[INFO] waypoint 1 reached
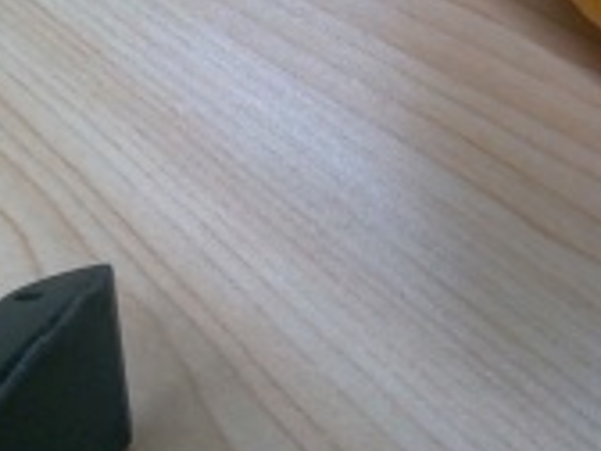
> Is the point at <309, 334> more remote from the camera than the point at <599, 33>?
nope
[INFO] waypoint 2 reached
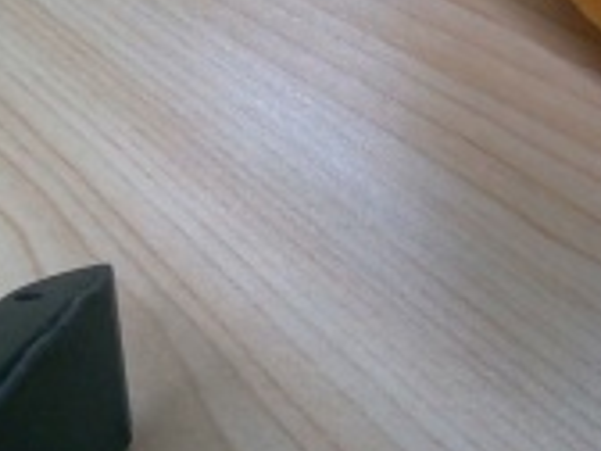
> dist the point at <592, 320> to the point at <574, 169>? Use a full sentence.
The vector from the point at <592, 320> to the point at <574, 169> has a length of 2.5 cm.
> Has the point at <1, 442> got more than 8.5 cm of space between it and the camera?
nope
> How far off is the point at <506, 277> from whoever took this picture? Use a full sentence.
The depth of the point at <506, 277> is 10.8 cm.
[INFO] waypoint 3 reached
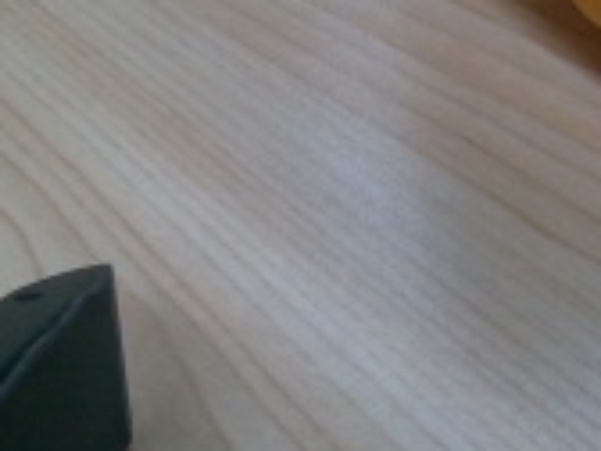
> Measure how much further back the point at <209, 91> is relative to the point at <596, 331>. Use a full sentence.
Along the depth axis, the point at <209, 91> lies beyond the point at <596, 331> by 2.7 cm.
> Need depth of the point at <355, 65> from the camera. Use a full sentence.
The point at <355, 65> sits 12.9 cm from the camera.
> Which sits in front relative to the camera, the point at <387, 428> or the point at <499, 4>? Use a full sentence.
Between the point at <499, 4> and the point at <387, 428>, the nearer to the camera turns out to be the point at <387, 428>.
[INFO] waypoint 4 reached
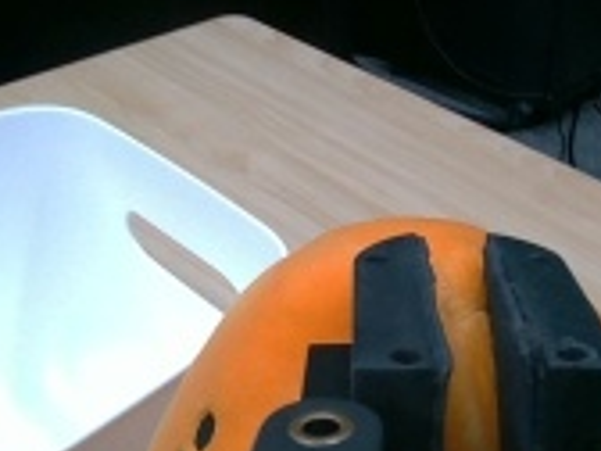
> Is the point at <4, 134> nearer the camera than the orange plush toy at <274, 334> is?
nope
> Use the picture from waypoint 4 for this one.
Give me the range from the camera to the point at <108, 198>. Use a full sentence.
The z-distance from the camera to the point at <108, 198> is 35.9 cm.
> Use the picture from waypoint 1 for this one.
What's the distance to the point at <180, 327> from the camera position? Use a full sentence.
Seen from the camera, the point at <180, 327> lies at a depth of 10.9 cm.
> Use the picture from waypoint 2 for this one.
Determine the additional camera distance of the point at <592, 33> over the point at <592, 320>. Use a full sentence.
Compared with the point at <592, 320>, the point at <592, 33> is farther from the lens by 2.4 cm.
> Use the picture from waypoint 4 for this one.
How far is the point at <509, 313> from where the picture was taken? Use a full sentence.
The camera sees the point at <509, 313> at a depth of 8.6 cm.
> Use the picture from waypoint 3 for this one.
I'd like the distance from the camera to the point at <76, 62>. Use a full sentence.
From the lens, the point at <76, 62> is about 13.5 cm away.
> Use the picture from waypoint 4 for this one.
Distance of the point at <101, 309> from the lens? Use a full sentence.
The distance between the lens and the point at <101, 309> is 39.8 cm.
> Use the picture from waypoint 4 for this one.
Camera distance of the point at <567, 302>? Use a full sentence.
The scene depth at the point at <567, 302> is 8.5 cm.
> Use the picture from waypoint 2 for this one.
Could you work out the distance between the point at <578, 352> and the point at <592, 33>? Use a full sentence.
The direct distance between the point at <578, 352> and the point at <592, 33> works out to 5.7 cm.
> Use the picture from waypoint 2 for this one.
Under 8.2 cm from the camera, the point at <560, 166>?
nope
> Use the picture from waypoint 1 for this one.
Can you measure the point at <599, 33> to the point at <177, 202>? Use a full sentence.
The real-world distance between the point at <599, 33> and the point at <177, 202> is approximately 7.5 cm.
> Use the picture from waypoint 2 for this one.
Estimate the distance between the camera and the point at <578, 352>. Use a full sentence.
Relative to the camera, the point at <578, 352> sits at a depth of 10.1 cm.
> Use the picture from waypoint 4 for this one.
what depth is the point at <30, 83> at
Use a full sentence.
The z-distance from the camera to the point at <30, 83> is 70.5 cm.
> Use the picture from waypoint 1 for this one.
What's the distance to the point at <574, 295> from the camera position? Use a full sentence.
The z-distance from the camera to the point at <574, 295> is 10.5 cm.
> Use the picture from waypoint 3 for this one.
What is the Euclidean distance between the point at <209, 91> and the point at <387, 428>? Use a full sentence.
The real-world distance between the point at <209, 91> and the point at <387, 428> is approximately 6.2 cm.
